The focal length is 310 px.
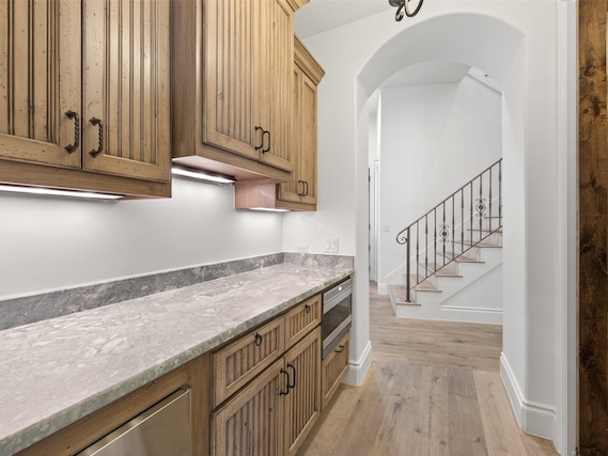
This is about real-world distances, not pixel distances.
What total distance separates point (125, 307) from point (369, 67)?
2.52m

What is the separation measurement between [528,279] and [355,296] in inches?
47.2

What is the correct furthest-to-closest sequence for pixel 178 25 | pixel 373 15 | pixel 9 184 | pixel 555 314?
1. pixel 373 15
2. pixel 555 314
3. pixel 178 25
4. pixel 9 184

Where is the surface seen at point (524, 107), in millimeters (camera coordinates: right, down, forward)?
(1471, -807, 2077)

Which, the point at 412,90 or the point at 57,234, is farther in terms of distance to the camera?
the point at 412,90

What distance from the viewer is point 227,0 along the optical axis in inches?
54.2

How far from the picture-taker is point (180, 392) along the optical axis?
869 millimetres

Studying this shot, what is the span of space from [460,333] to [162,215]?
12.1 feet

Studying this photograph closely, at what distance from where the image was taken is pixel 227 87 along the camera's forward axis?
136cm

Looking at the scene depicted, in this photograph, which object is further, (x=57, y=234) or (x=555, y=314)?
(x=555, y=314)

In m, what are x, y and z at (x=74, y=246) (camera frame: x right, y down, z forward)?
(-0.90, 0.07, 1.20)

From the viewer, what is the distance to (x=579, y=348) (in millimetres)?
1652

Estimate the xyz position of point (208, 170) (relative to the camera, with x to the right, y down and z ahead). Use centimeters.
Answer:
(-51, -31, 163)

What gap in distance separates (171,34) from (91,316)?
3.76 ft

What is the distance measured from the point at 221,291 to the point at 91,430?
3.22 ft

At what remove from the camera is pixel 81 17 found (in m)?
0.91

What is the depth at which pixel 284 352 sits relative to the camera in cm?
146

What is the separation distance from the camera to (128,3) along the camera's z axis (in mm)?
1048

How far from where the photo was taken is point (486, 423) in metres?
2.07

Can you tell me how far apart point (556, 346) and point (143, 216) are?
250cm

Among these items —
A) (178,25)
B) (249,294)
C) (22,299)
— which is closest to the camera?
(22,299)

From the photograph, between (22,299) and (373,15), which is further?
(373,15)

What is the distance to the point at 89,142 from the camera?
3.03 ft
